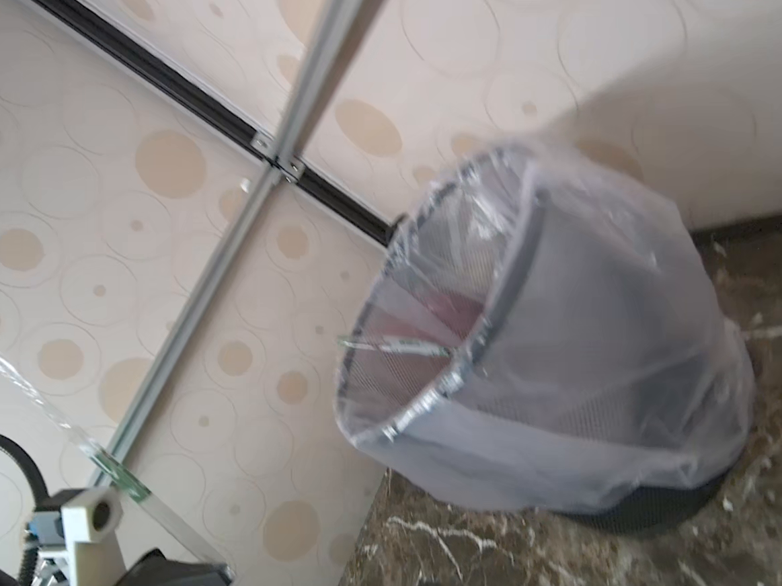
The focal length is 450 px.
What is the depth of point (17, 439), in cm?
66.6
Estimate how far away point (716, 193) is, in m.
0.47
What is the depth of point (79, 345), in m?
0.70
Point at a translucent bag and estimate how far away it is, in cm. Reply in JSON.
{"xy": [544, 377], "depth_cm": 25.2}
